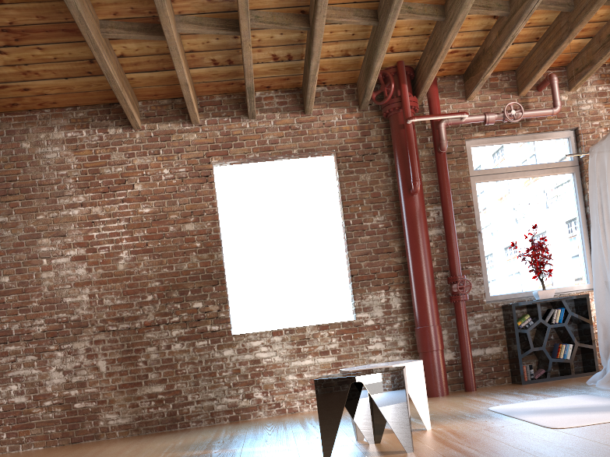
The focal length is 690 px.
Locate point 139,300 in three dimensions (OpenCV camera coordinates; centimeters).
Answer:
(-167, 74, 702)

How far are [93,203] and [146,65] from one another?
1.51 m

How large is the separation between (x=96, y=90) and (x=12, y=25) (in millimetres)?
1316

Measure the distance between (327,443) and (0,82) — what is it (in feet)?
15.5

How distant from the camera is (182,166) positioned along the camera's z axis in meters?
7.28

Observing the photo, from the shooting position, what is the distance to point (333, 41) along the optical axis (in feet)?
21.5

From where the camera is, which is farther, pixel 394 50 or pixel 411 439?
pixel 394 50

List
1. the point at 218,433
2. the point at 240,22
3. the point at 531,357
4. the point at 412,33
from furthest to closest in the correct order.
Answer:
the point at 531,357 > the point at 412,33 > the point at 218,433 > the point at 240,22

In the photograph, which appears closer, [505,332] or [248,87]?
[248,87]

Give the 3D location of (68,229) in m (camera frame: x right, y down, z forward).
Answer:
(-2.36, 0.02, 7.11)

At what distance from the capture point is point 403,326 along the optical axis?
7.12 metres

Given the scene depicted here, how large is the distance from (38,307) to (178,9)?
10.6 ft

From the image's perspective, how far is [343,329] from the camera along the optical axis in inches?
279

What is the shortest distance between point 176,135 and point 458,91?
119 inches

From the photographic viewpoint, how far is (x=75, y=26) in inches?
231

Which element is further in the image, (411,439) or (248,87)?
(248,87)

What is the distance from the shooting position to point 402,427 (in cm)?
384

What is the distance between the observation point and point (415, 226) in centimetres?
698

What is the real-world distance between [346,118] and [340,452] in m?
4.18

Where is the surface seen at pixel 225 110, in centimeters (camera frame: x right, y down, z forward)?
(-82, -121, 741)

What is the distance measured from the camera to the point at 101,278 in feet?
23.1

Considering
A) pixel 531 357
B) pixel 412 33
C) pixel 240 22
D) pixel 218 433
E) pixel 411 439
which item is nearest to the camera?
pixel 411 439

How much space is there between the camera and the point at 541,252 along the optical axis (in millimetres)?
7009
